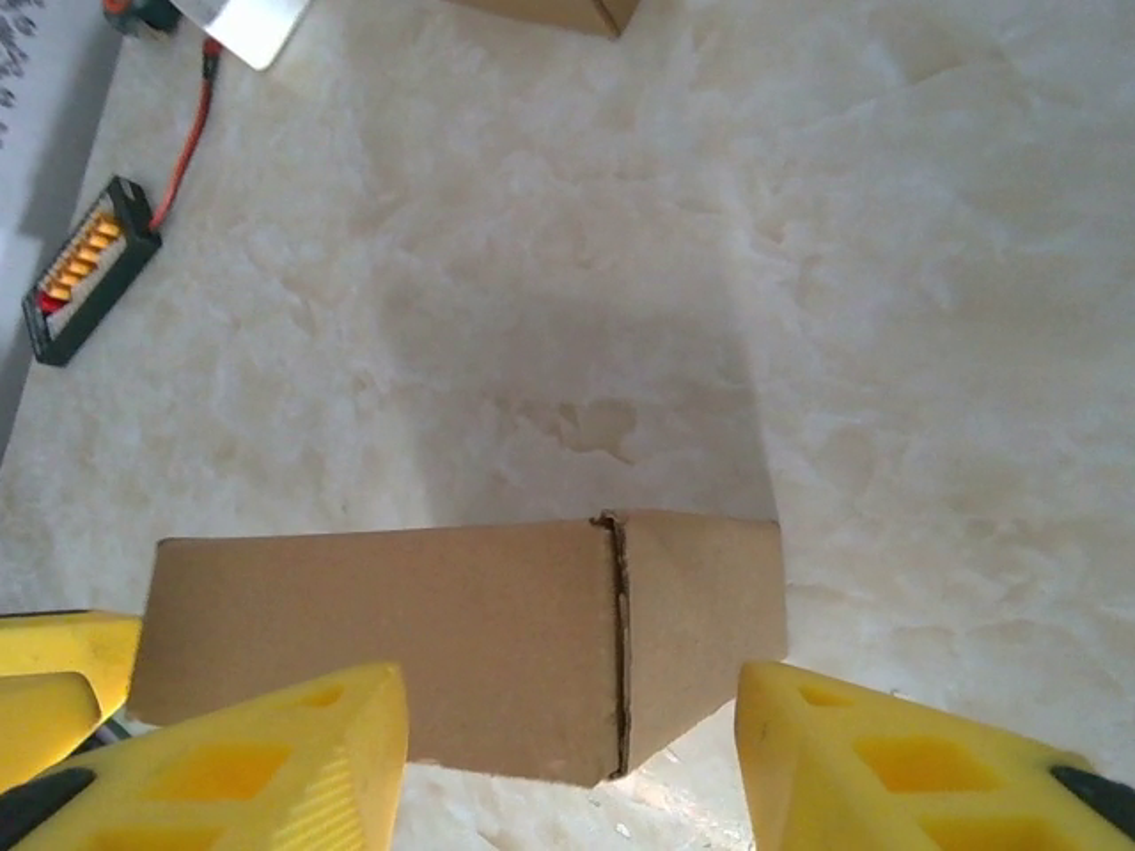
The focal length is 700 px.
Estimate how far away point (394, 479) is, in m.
0.36
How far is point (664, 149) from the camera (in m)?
0.31
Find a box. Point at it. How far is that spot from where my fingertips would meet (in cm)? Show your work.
Where the fingertips would meet: at (572, 696), depth ≈ 9.3 cm
Box: at (410, 640), depth ≈ 15.5 cm
Ahead = object depth − fingertip depth = 15.5 − 9.3 = 6.2 cm
Right of the fingertips ≈ -3.6 cm
Down from the fingertips ≈ 1.1 cm
Total distance = √(ahead² + right² + down²) = √(6.2² + (-3.6)² + 1.1²) = 7.3 cm
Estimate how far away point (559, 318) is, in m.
0.33
